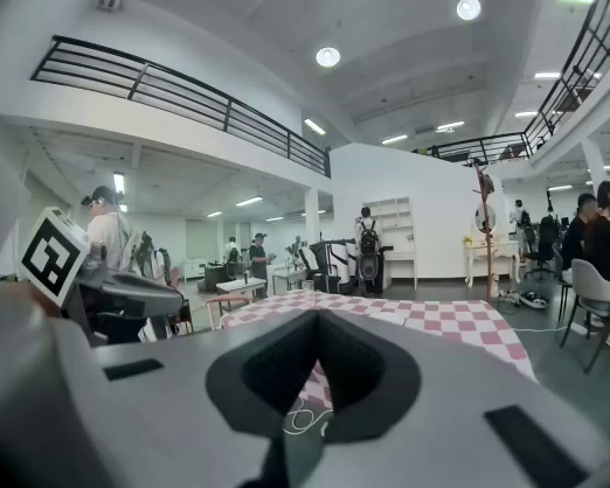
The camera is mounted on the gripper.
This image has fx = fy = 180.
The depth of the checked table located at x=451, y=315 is 0.58 m.
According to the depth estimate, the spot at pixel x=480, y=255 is 2.28 m from the camera.
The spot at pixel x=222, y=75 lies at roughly 2.37 m from the camera.
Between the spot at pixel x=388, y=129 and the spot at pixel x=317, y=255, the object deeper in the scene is the spot at pixel x=388, y=129.
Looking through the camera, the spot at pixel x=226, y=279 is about 4.99 m away.
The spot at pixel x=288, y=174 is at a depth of 3.42 m.
